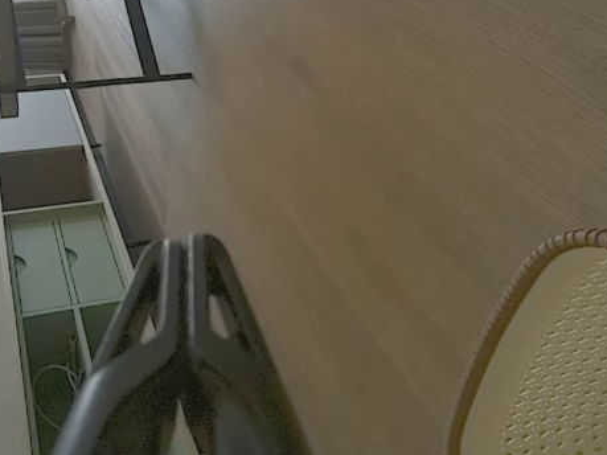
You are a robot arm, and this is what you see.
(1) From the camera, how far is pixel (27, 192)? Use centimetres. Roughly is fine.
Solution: The camera is 211 centimetres from pixel (27, 192).
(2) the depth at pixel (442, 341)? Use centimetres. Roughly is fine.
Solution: Somewhere near 81 centimetres.
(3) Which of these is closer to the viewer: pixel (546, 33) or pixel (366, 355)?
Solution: Pixel (546, 33) is closest.
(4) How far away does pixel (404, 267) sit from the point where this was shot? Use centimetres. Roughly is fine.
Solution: Depth: 86 centimetres.
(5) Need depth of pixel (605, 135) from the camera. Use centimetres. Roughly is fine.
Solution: It's roughly 56 centimetres from the lens.
